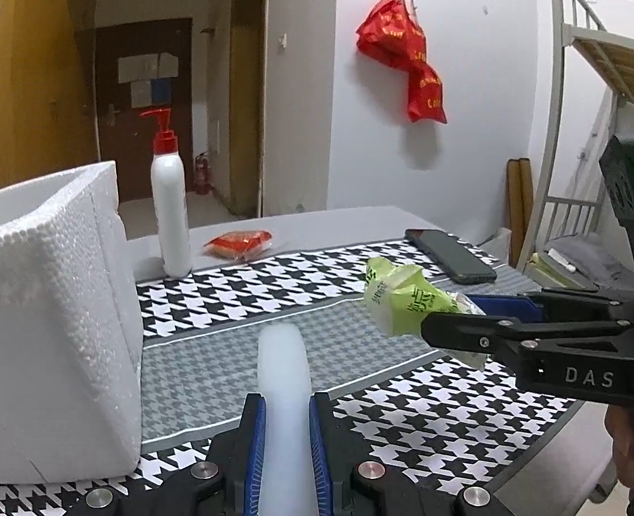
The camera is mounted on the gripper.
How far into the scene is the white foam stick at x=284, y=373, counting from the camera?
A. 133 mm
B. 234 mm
A. 133 mm
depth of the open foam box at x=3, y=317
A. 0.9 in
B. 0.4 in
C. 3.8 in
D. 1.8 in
C. 3.8 in
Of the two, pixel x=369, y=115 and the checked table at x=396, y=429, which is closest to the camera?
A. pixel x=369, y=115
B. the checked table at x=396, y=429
B. the checked table at x=396, y=429
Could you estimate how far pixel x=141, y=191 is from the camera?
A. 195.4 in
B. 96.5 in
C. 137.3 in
C. 137.3 in
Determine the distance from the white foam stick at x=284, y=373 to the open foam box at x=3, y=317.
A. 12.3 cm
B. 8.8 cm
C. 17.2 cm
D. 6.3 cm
A. 12.3 cm
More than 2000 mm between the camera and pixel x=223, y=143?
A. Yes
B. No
A. Yes
